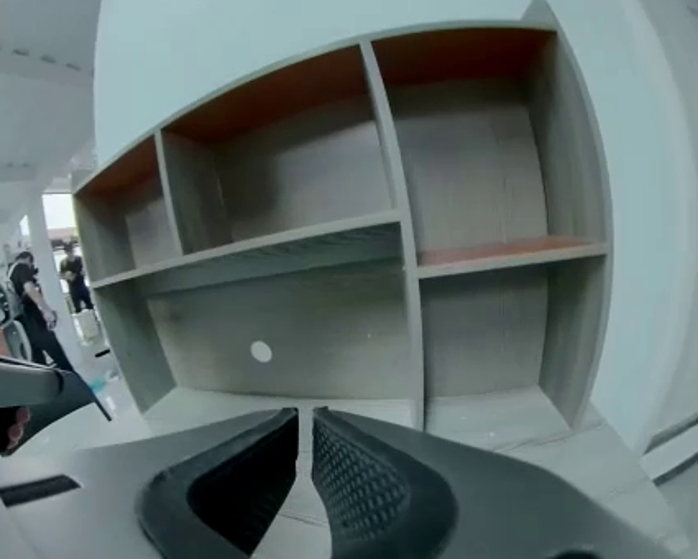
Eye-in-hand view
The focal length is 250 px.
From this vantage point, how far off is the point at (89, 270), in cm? 35.3
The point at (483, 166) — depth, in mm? 363
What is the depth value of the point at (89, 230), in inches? 14.0
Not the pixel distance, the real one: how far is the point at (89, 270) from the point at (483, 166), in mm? 778
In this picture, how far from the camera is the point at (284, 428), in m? 0.088
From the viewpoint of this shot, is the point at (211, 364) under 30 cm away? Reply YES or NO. NO.
